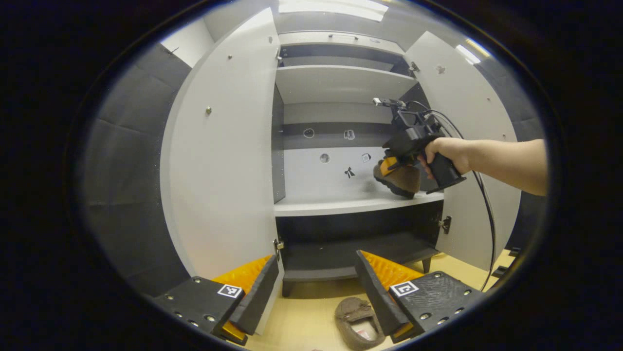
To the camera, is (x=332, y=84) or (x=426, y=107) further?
(x=332, y=84)

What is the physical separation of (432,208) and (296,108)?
2.188 ft

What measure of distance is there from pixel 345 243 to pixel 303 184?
0.956ft

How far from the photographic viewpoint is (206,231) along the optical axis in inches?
4.42

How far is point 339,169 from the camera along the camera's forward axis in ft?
1.885

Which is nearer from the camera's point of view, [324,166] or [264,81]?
[264,81]

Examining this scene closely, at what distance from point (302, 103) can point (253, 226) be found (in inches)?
22.12

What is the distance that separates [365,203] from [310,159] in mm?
295

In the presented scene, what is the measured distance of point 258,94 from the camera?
256mm

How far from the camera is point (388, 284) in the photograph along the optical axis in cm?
7.0

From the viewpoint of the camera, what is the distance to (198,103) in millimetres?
95

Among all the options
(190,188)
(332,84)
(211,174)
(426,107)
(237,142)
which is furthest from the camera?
(332,84)

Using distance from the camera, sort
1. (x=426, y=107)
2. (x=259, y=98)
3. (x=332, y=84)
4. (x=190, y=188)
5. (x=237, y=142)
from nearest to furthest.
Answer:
(x=190, y=188) < (x=237, y=142) < (x=259, y=98) < (x=426, y=107) < (x=332, y=84)

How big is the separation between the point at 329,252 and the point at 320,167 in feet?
1.121

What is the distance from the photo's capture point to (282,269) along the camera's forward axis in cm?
33.1

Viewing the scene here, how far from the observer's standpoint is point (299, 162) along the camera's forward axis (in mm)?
566

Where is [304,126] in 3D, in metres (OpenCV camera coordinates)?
(-0.028, -0.220, 0.570)

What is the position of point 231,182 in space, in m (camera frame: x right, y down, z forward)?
(-0.099, 0.007, 0.174)

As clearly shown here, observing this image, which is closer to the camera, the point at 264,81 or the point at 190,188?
the point at 190,188

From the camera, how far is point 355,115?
1.893 feet

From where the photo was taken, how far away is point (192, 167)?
102 millimetres

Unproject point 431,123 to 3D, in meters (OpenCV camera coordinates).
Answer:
(0.383, -0.196, 0.357)

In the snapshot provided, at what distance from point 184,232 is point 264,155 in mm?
248
